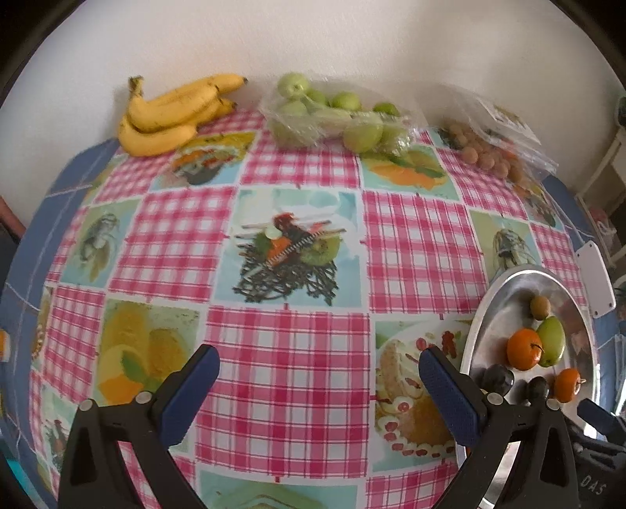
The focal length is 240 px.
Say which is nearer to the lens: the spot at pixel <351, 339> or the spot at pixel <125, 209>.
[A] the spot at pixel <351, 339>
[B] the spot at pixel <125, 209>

A

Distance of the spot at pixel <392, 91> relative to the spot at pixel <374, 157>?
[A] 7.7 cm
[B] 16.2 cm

B

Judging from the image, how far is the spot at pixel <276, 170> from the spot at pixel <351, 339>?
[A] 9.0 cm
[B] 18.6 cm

B

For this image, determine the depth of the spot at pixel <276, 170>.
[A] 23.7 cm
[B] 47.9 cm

A

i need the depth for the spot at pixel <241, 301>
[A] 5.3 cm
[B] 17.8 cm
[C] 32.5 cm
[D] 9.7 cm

B

